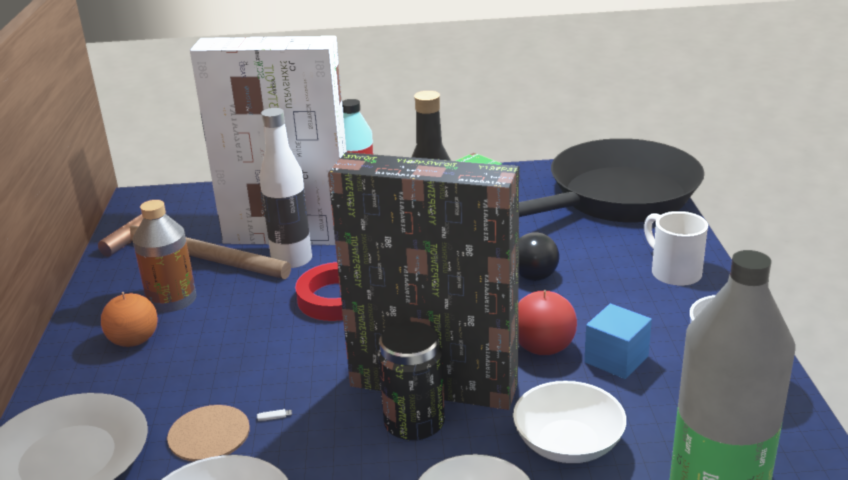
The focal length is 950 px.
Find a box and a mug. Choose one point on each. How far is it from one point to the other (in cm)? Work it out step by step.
Box: pixel (239, 128), depth ≈ 135.7 cm
Mug: pixel (677, 250), depth ≈ 127.6 cm
Gap in the image plane ≈ 62.6 cm
Depth gap = 135.7 − 127.6 = 8.1 cm
Total distance = √(gap in the image plane² + depth gap²) = √(62.6² + 8.1²) = 63.1 cm
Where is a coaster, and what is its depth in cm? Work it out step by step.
Pixel: (208, 432)
Edge pixels: (168, 440), (248, 423)
Span in pixels = √((248 − 168)² + (440 − 423)²) = 82 px
Actual span ≈ 9.0 cm
Distance = focal length × actual span ÷ span in pixels = 950 × 9.0 ÷ 82 = 104.3 cm
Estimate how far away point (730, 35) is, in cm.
507.8
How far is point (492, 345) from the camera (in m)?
1.052
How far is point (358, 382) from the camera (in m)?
1.134
